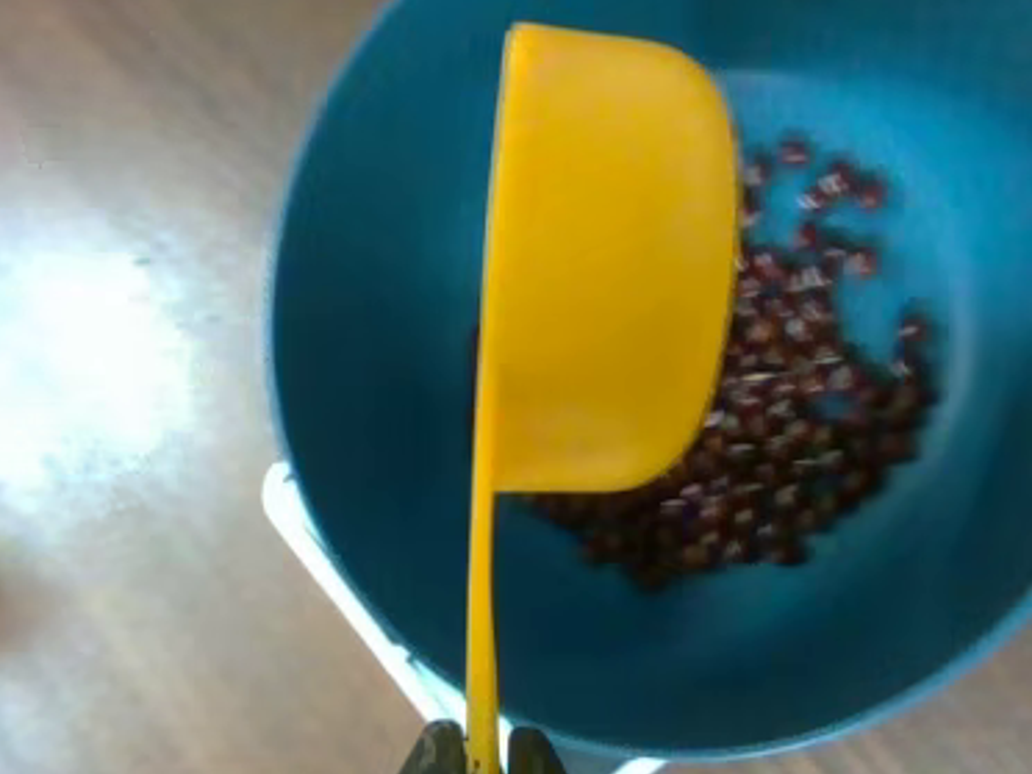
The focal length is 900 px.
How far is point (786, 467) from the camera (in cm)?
21.4
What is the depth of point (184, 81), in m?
0.35
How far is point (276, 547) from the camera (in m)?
0.33
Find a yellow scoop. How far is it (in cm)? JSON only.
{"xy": [611, 206], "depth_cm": 10.6}
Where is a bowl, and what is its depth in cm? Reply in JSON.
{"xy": [922, 51], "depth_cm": 17.2}
